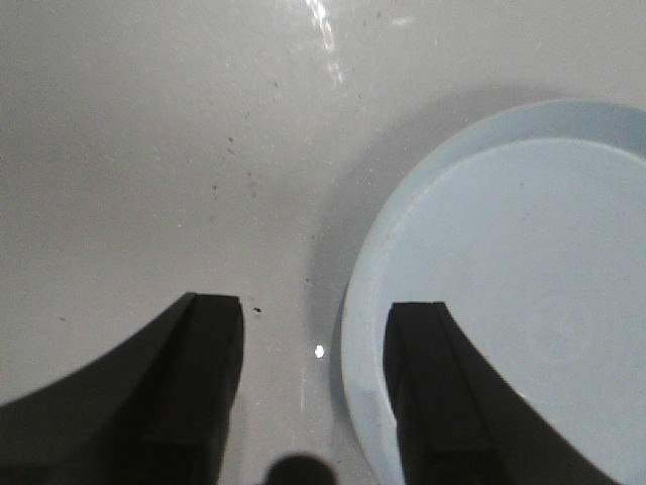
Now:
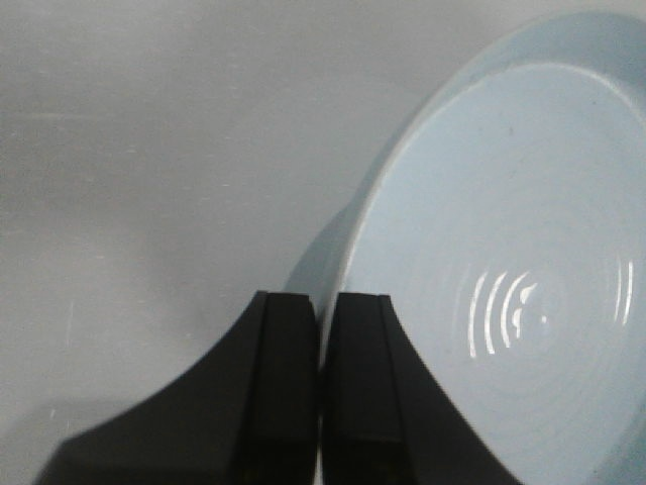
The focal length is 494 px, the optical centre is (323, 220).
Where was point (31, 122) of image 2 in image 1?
[611, 147]
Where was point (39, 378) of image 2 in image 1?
[587, 339]
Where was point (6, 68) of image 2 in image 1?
[602, 108]
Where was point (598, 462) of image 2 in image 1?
out of view
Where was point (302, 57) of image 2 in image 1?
out of view
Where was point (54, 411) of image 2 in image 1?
[591, 369]
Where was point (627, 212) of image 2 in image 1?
out of view
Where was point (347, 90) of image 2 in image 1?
out of view
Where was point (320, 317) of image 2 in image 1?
on the gripper
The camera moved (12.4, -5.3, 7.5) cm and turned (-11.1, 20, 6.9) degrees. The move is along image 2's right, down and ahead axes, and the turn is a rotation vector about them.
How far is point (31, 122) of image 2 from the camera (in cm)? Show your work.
Match in image 1: (611, 147)
Lens distortion: small
Corrected for the turn = (611, 147) rotated by (11.1, -20, -6.9) degrees = (406, 38)
Disparity in x = 406 − 31 = 375 px
Pixels from centre = 406 − 323 = 83 px
Depth = (focal length × move right − pixels from centre × move ahead) ÷ disparity = (494 × 12.4 − 83 × 7.5) ÷ 375 = (6125.6 − 622.5) ÷ 375 = 5503.1 ÷ 375 = 14.7 cm
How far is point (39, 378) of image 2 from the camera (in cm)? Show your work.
Match in image 1: (587, 339)
Lens distortion: small
Corrected for the turn = (587, 339) rotated by (11.1, -20, -6.9) degrees = (395, 214)
Disparity in x = 395 − 39 = 356 px
Pixels from centre = 395 − 323 = 72 px
Depth = (focal length × move right − pixels from centre × move ahead) ÷ disparity = (494 × 12.4 − 72 × 7.5) ÷ 356 = (6125.6 − 540) ÷ 356 = 5585.6 ÷ 356 = 15.7 cm
